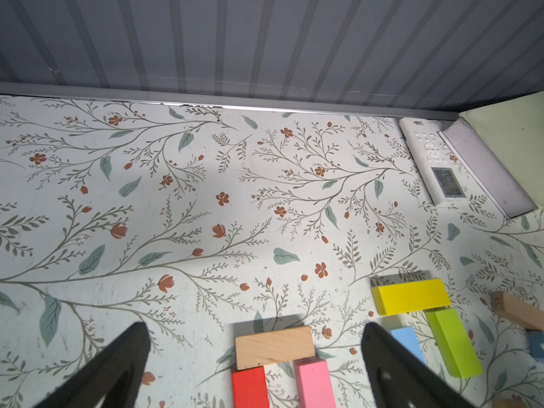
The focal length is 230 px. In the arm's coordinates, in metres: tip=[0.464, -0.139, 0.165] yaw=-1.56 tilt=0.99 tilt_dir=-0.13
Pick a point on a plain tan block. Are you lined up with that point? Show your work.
Plain tan block: pixel (280, 346)
Going straight down, the gripper lands at: (223, 336)
Error right in the image ≈ 0.052 m
Error up in the image ≈ -0.008 m
Image right, in the arm's axes = (cos(yaw), sin(yaw)) = (cos(-1.56), sin(-1.56)) = (0.011, -1.000)
Image up, in the arm's axes = (-sin(yaw), cos(yaw)) = (1.000, 0.011)
Move = error right × image right + error up × image up = 0.052 × (0.011, -1.000) + (-0.008) × (1.000, 0.011) = (-0.007, -0.052) m
New position = tip + move = (0.464, -0.139) + (-0.007, -0.052) = (0.457, -0.191) m
Length of the move = √((-0.007)² + (-0.052)²) = 0.052 m
Lined up (within 0.02 m)? 0.052 ≥ 0.02, so no
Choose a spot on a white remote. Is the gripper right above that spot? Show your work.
White remote: pixel (436, 166)
Going straight down, the gripper lands at: (223, 336)
Error right in the image ≈ 0.315 m
Error up in the image ≈ 0.216 m
Image right, in the arm's axes = (cos(yaw), sin(yaw)) = (cos(-1.56), sin(-1.56)) = (0.011, -1.000)
Image up, in the arm's axes = (-sin(yaw), cos(yaw)) = (1.000, 0.011)
Move = error right × image right + error up × image up = 0.315 × (0.011, -1.000) + 0.216 × (1.000, 0.011) = (0.219, -0.313) m
New position = tip + move = (0.464, -0.139) + (0.219, -0.313) = (0.683, -0.452) m
Length of the move = √(0.219² + (-0.313)²) = 0.382 m
Lined up (within 0.02 m)? 0.382 ≥ 0.02, so no
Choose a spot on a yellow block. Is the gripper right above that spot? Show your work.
Yellow block: pixel (411, 296)
Going straight down, the gripper lands at: (223, 336)
Error right in the image ≈ 0.210 m
Error up in the image ≈ 0.037 m
Image right, in the arm's axes = (cos(yaw), sin(yaw)) = (cos(-1.56), sin(-1.56)) = (0.011, -1.000)
Image up, in the arm's axes = (-sin(yaw), cos(yaw)) = (1.000, 0.011)
Move = error right × image right + error up × image up = 0.210 × (0.011, -1.000) + 0.037 × (1.000, 0.011) = (0.039, -0.210) m
New position = tip + move = (0.464, -0.139) + (0.039, -0.210) = (0.503, -0.349) m
Length of the move = √(0.039² + (-0.210)²) = 0.214 m
Lined up (within 0.02 m)? 0.214 ≥ 0.02, so no
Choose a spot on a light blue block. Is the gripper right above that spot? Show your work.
Light blue block: pixel (409, 339)
Going straight down, the gripper lands at: (223, 336)
Error right in the image ≈ 0.193 m
Error up in the image ≈ -0.003 m
Image right, in the arm's axes = (cos(yaw), sin(yaw)) = (cos(-1.56), sin(-1.56)) = (0.011, -1.000)
Image up, in the arm's axes = (-sin(yaw), cos(yaw)) = (1.000, 0.011)
Move = error right × image right + error up × image up = 0.193 × (0.011, -1.000) + (-0.003) × (1.000, 0.011) = (-0.001, -0.193) m
New position = tip + move = (0.464, -0.139) + (-0.001, -0.193) = (0.463, -0.332) m
Length of the move = √((-0.001)² + (-0.193)²) = 0.193 m
Lined up (within 0.02 m)? 0.193 ≥ 0.02, so no
